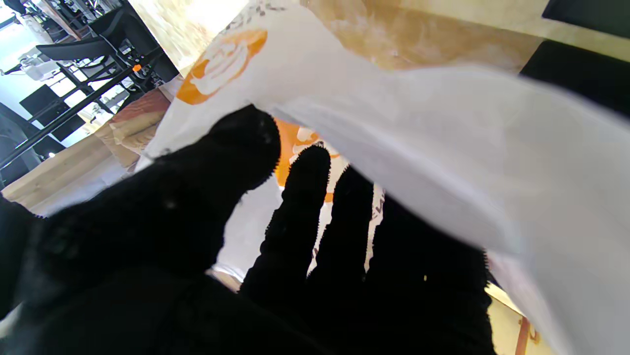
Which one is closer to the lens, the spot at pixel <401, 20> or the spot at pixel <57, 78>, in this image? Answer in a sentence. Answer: The nearer to the camera, of the spot at pixel <401, 20> and the spot at pixel <57, 78>, is the spot at pixel <401, 20>.
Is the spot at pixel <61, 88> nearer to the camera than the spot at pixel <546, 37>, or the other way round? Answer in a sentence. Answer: In the comparison between the spot at pixel <546, 37> and the spot at pixel <61, 88>, the closer to the camera is the spot at pixel <546, 37>.
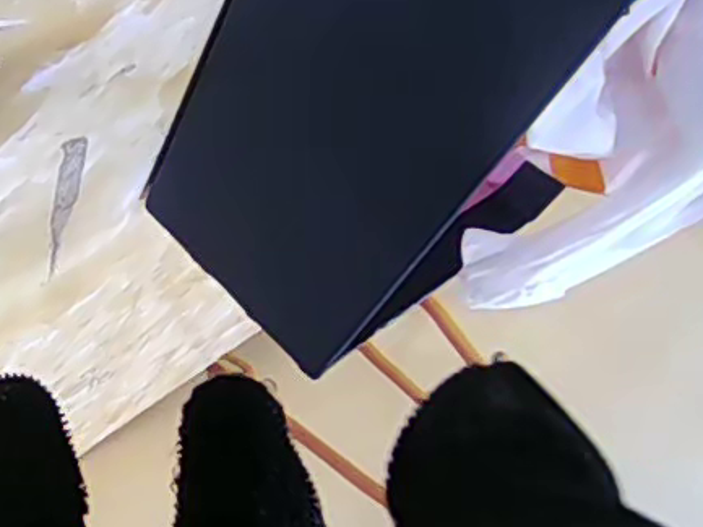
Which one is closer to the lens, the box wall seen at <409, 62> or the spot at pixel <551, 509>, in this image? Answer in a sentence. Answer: The nearer to the camera, of the box wall seen at <409, 62> and the spot at pixel <551, 509>, is the spot at pixel <551, 509>.
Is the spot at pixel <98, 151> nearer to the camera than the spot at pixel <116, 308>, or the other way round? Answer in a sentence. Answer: In the comparison between the spot at pixel <116, 308> and the spot at pixel <98, 151>, the closer to the camera is the spot at pixel <98, 151>.
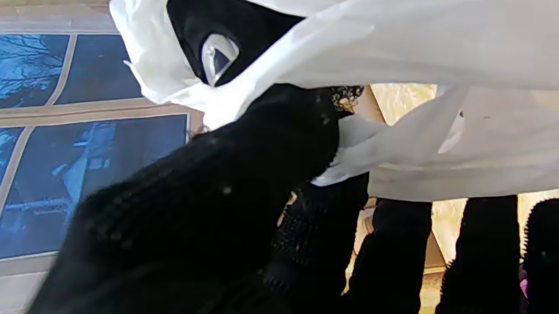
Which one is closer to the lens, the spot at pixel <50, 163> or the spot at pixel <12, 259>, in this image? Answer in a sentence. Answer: The nearer to the camera, of the spot at pixel <50, 163> and the spot at pixel <12, 259>, is the spot at pixel <12, 259>.
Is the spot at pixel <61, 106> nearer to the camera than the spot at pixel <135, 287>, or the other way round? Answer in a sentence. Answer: In the comparison between the spot at pixel <135, 287> and the spot at pixel <61, 106>, the closer to the camera is the spot at pixel <135, 287>.
